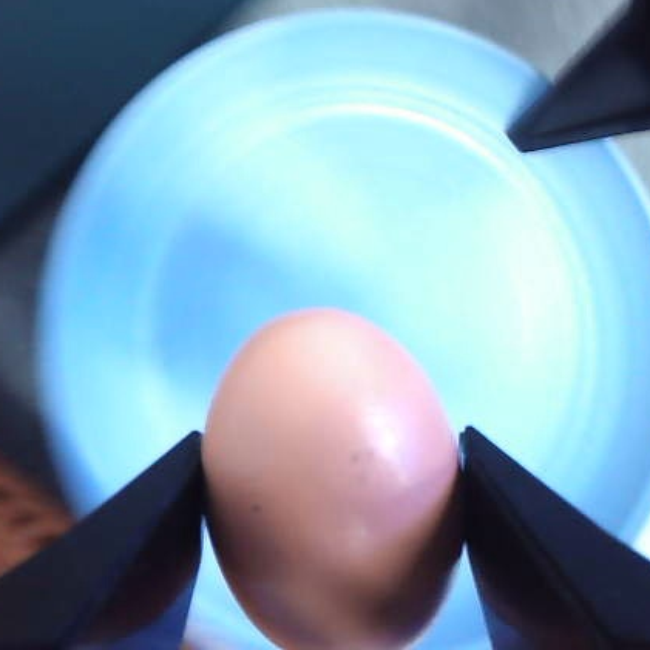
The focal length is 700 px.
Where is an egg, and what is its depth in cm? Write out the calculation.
Pixel: (329, 445)
Edge pixels: (206, 485), (458, 473)
Size in pixels = sqrt((458 - 206)^2 + (485 - 473)^2) = 252 px
Actual size: about 3.8 cm
Distance from the camera = focal length * actual size / size in pixels = 700 * 3.8 / 252 = 10.6 cm
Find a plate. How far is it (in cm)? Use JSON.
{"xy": [321, 159], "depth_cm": 27.7}
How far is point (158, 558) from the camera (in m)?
0.094
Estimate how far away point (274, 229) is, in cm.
26.7
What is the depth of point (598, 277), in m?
0.275
